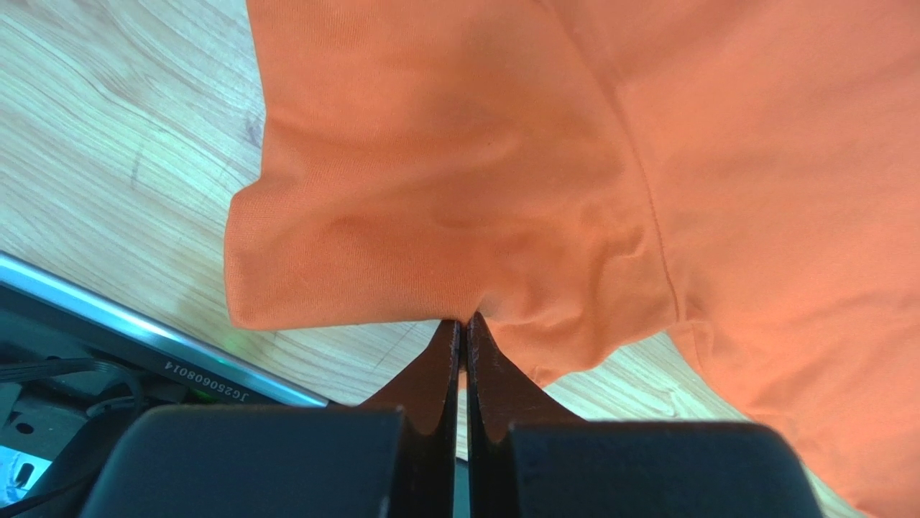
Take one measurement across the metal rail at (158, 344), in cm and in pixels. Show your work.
True size ≈ 1.9 cm
Edges: (147, 370), (166, 326)
Apparent size = sqrt((166 - 147)^2 + (370 - 326)^2) = 48 px
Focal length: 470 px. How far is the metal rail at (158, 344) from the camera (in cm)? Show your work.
Distance = focal length * true size / apparent size = 470 * 1.9 / 48 = 18.6 cm
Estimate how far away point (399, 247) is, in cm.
15.6
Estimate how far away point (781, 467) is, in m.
0.03
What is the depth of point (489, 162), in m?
0.16
